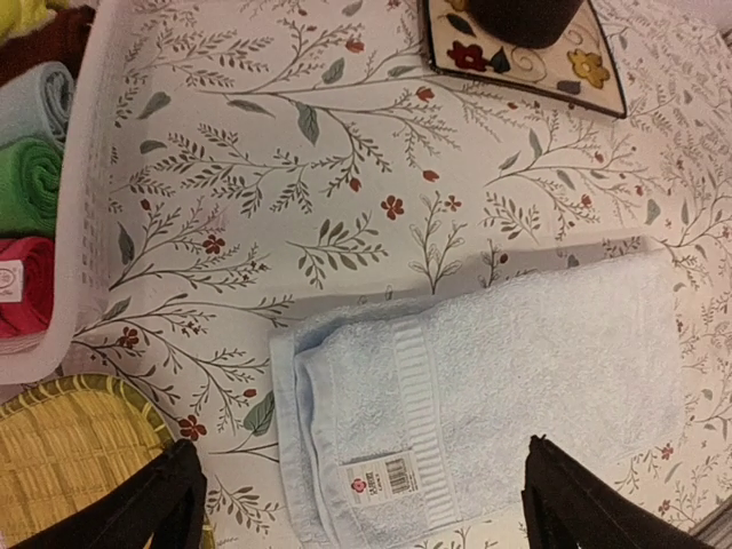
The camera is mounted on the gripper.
Prompt: Do we move right or left to line up with the blue towel located at <37, 113>?
Response: Left.

Prompt: Question for the scene: gripper goes 20 centimetres ahead in its facing direction — is the white barcode label located at <378, 480> still beyond it? Reply YES or NO.
Response: NO.

Prompt: lateral offset of the white barcode label located at <378, 480> from the gripper fingers in centimetres?
Response: Right: 0.9 centimetres.

